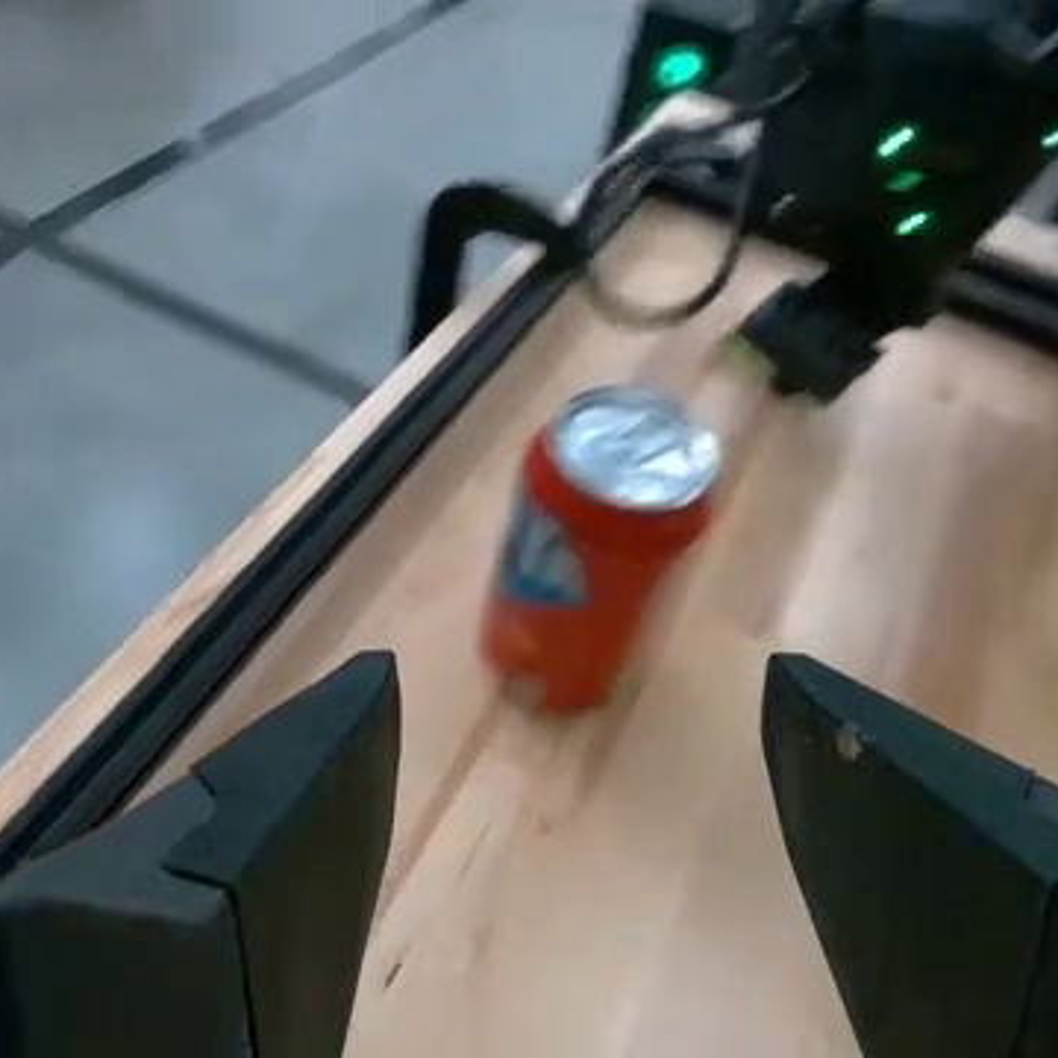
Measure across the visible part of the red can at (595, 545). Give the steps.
True size ≈ 5.7 cm
Endpoints: (516, 500), (661, 584)
Size in the image = √((661 - 516)² + (584 - 500)²) = 168 px
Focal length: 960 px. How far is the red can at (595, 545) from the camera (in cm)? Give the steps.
Distance = focal length · true size / size in the image = 960 · 5.7 / 168 = 32.6 cm
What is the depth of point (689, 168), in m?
0.67
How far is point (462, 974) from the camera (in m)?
0.31
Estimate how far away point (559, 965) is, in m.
0.32
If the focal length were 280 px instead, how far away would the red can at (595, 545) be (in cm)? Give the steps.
Distance = focal length · true size / size in the image = 280 · 5.7 / 168 = 9.5 cm
